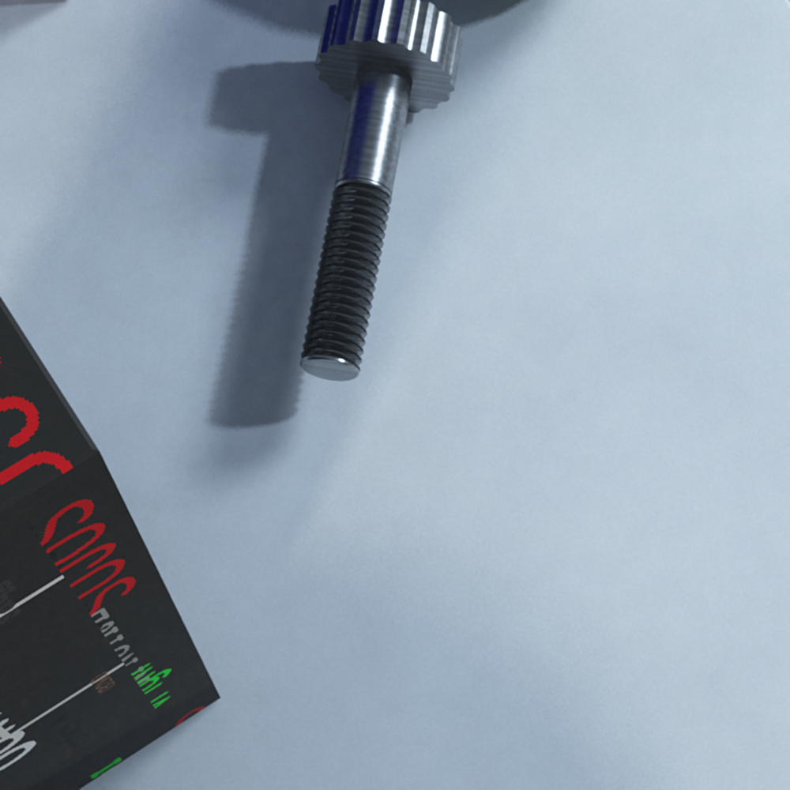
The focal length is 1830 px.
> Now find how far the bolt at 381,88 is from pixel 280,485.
10.8 cm.
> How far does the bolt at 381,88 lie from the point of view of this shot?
48.6 cm.
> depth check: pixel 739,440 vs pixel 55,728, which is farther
Pixel 739,440.
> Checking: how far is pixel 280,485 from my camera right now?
47.7 cm.
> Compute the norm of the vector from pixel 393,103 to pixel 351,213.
3.4 cm.
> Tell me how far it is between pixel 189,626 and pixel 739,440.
15.1 cm.
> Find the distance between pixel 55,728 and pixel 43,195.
17.4 cm.
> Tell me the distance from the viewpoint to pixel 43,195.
50.6 cm.
